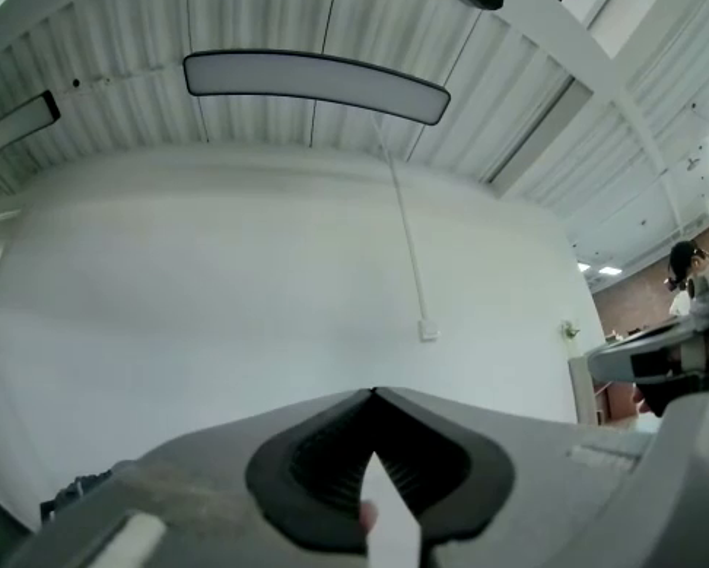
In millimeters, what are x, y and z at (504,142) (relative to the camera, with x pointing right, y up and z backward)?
(1127, 1073, -1278)

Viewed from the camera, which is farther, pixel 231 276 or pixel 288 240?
pixel 288 240

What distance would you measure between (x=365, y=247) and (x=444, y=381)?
2.398 ft

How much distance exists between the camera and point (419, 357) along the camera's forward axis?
35.84 inches

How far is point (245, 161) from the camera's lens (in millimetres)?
1172

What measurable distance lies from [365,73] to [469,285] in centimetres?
114.6

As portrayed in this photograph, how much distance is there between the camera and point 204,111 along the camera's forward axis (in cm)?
100.5

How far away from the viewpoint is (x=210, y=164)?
1.111m

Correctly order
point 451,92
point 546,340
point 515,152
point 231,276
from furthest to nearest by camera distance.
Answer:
point 515,152, point 546,340, point 451,92, point 231,276

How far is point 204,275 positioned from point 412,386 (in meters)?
0.995

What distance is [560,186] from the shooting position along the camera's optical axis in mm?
1622

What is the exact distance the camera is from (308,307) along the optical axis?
0.900 meters

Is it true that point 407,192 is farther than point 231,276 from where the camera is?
Yes

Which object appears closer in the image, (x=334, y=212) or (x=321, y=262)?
(x=321, y=262)

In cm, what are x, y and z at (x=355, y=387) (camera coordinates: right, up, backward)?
(0.1, -40.1, -80.9)

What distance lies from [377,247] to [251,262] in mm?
603

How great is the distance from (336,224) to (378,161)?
69.5 cm

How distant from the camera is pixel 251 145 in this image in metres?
1.246

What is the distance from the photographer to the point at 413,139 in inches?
52.03

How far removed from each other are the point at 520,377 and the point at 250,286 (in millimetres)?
1421

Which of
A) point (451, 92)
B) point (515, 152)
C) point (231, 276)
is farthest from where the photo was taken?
point (515, 152)

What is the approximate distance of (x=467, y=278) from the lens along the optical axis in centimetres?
115.5

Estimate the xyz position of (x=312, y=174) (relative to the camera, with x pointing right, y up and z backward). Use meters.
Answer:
(-0.255, 0.657, -1.226)
